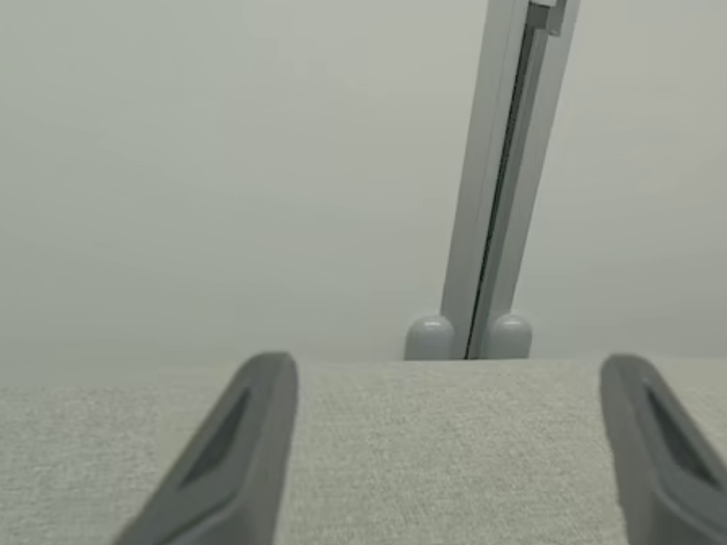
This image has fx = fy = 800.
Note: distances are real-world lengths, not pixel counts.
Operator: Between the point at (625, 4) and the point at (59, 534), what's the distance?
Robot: That's roughly 522 millimeters.
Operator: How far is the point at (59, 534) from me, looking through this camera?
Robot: 237 millimeters, roughly.
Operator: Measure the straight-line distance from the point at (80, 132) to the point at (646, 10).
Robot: Roughly 411 millimeters.
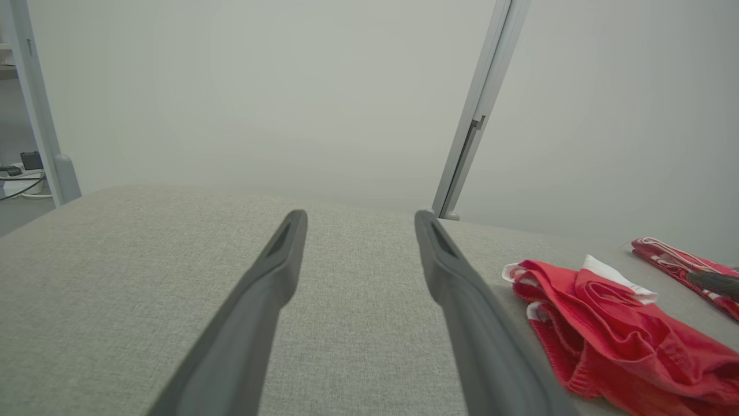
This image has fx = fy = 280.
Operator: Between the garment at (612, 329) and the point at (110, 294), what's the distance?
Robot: That's roughly 401 millimeters.
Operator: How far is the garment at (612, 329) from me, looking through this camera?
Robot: 202 millimeters, roughly.
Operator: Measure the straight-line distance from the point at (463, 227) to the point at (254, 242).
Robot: Roughly 308 millimeters.
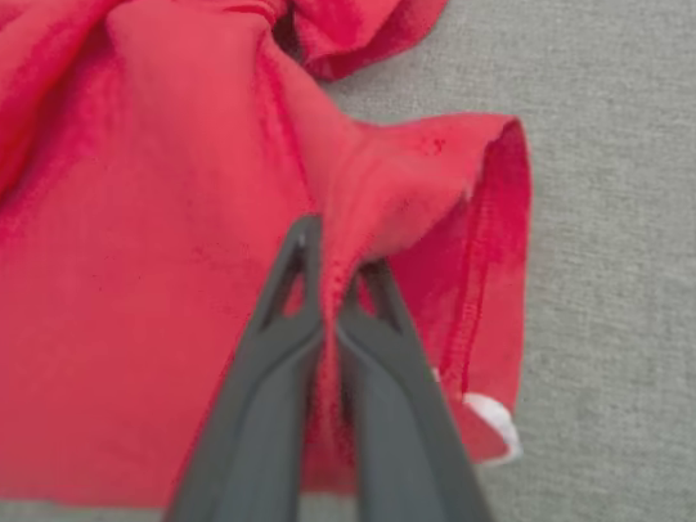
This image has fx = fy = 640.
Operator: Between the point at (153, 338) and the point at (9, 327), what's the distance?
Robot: That's roughly 50 millimeters.
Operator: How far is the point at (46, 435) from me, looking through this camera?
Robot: 176 millimeters, roughly.
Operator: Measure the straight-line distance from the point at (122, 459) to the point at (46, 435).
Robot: Roughly 25 millimeters.
